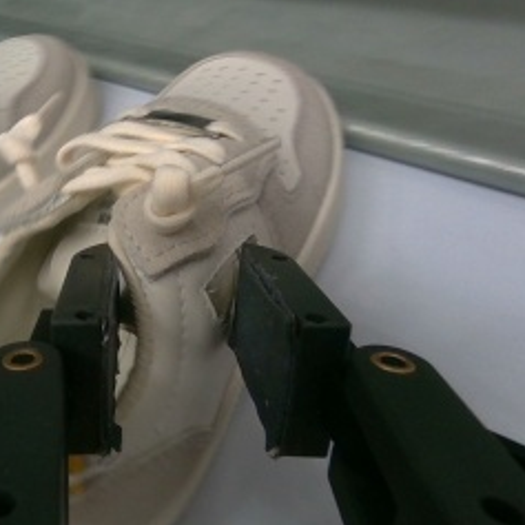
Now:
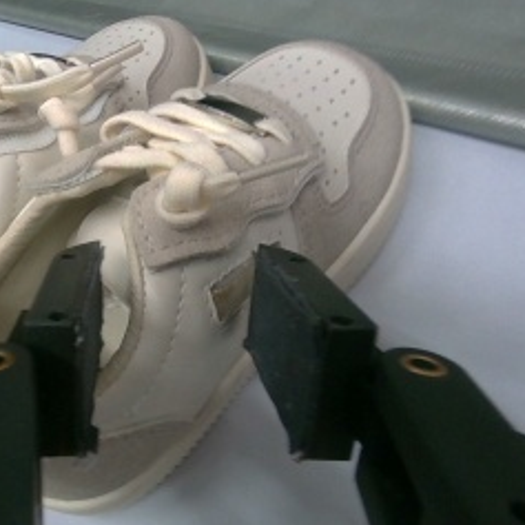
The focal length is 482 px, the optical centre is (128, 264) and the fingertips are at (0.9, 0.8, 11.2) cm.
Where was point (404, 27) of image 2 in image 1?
[285, 45]
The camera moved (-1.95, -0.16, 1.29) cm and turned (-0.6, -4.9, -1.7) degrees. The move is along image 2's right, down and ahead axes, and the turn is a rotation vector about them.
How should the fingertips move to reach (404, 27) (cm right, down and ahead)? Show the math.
In image 1: (285, 45)
Lens distortion: small
Without the rotation = (285, 45) rotated by (0.6, 4.9, 1.7) degrees = (340, 37)
Parallax in x = 340 - 404 = -64 px
Pixels from centre = 340 - 128 = 212 px
Depth = (focal length * move right - pixels from centre * move ahead) / parallax = (482 * (-1.95) - 212 * 1.29) / (-64) = (-939.9 - 273.48) / (-64) = -1213.38 / (-64) = 19.0 cm
Right of the camera = (x - centre x) * depth / focal length = (404 - 128) * 19.0 / 482 = 10.9 cm
Down from the camera = (y - centre y) * depth / focal length = (27 - 264) * 19.0 / 482 = -9.3 cm
From the fingertips = (right, down, depth) - fingertips = (10.9, -9.3, 19.0) - (0.9, 0.8, 11.2) = (10.0, -10.1, 7.8) cm
Between the fingers? no
